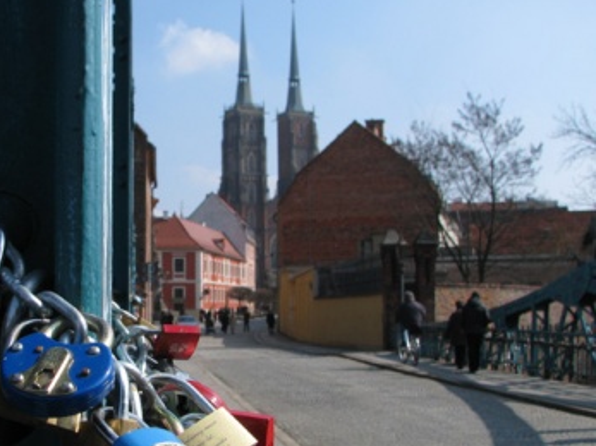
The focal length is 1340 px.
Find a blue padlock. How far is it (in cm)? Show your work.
Position in the image: (57, 373)
Edge pixels: (0, 376), (114, 369)
Size in the image = √((114 - 0)² + (376 - 369)²) = 114 px
Actual size ≈ 6.1 cm
Depth = focal length · actual size / size in the image = 1340 · 6.1 / 114 = 71.7 cm
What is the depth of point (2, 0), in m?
0.83
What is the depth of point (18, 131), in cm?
83.3
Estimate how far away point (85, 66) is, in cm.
82.0
